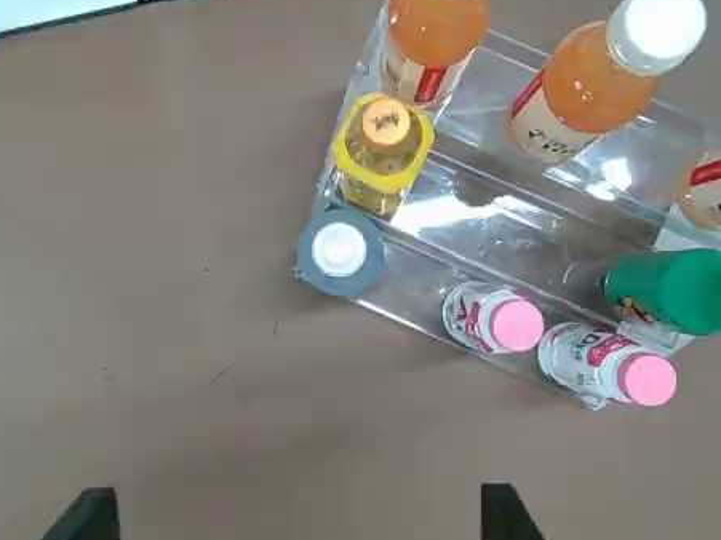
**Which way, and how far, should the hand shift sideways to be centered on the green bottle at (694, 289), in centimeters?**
Close to 26.0 cm to the right.

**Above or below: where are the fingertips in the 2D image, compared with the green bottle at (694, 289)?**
The fingertips appear below the green bottle at (694, 289) in the 2D image.

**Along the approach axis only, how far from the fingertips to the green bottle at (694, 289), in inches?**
That'd be 11.2 in.

